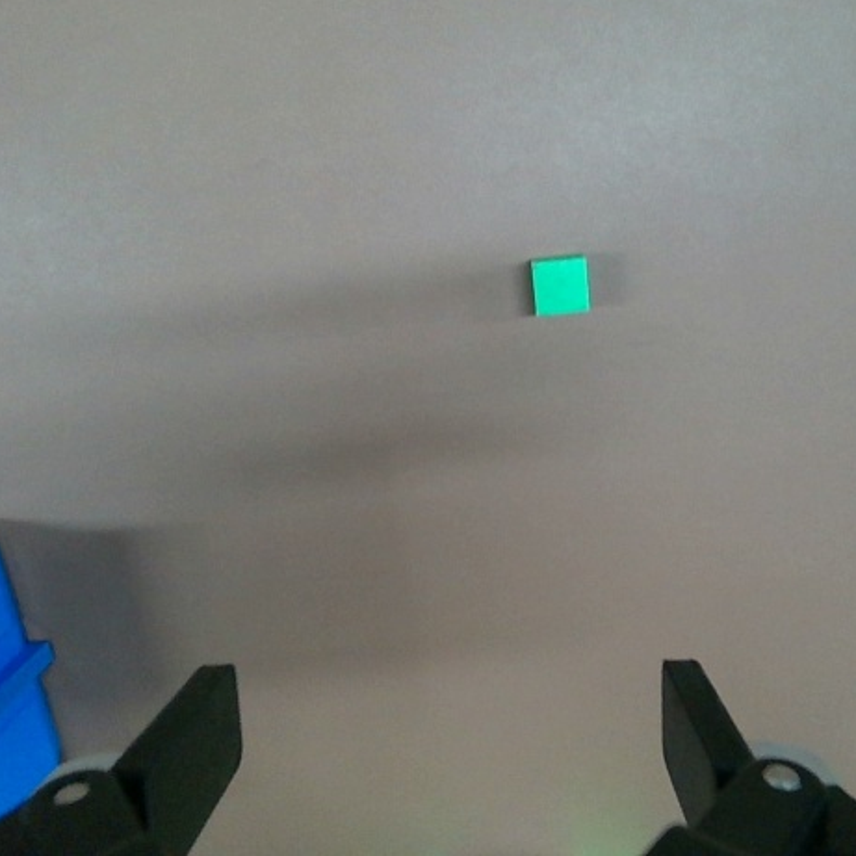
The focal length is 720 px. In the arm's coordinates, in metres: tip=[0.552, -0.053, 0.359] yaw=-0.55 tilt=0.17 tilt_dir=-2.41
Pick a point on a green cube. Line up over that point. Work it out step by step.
Green cube: pixel (557, 279)
Spot straight below the gripper: (503, 357)
Gap right in the picture ≈ 0.035 m
Gap up in the picture ≈ 0.057 m
Picture right, in the arm's axes = (cos(yaw), sin(yaw)) = (cos(-0.55), sin(-0.55)) = (0.853, -0.523)
Picture up, in the arm's axes = (-sin(yaw), cos(yaw)) = (0.523, 0.853)
Move = gap right × picture right + gap up × picture up = 0.035 × (0.853, -0.523) + 0.057 × (0.523, 0.853) = (0.060, 0.030) m
New position = tip + move = (0.552, -0.053) + (0.060, 0.030) = (0.612, -0.023) m
Length of the move = √(0.060² + 0.030²) = 0.067 m
Lined up already (within 0.02 m)? 0.067 ≥ 0.02, so no
